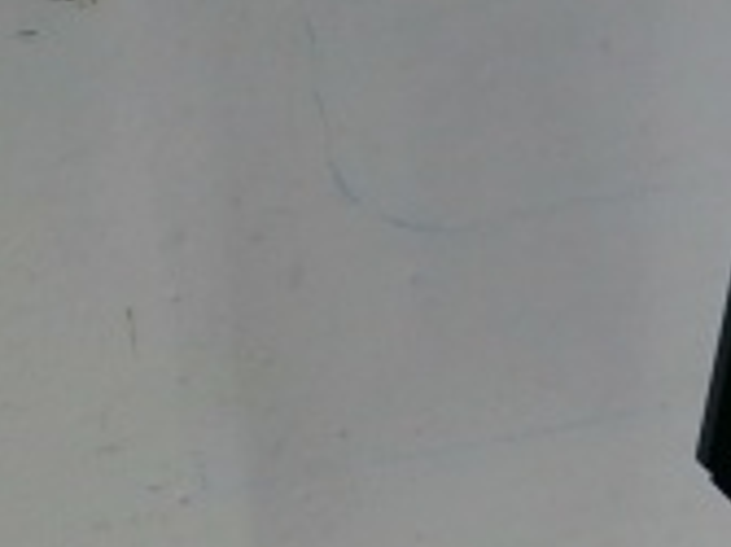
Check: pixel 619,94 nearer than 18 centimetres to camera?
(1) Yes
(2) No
2
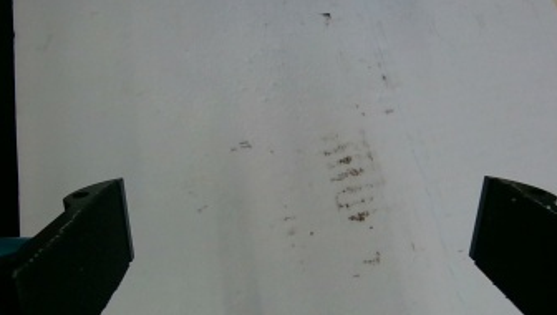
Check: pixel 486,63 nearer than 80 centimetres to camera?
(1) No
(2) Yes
2
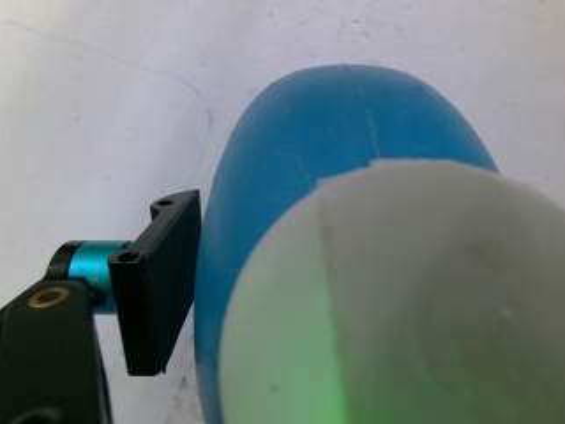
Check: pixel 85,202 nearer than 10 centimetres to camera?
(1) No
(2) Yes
1
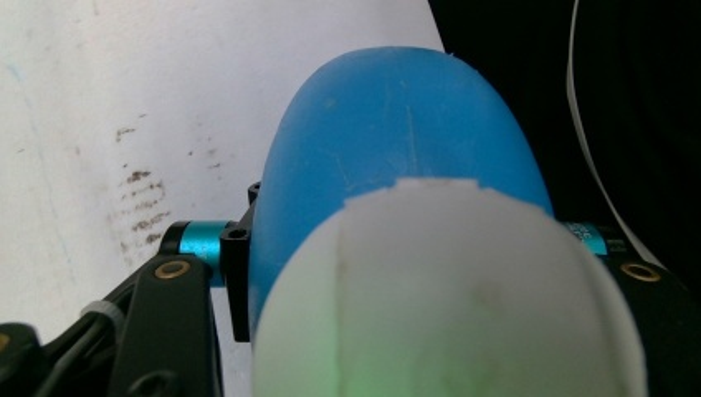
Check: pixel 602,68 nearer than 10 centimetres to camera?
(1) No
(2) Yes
1
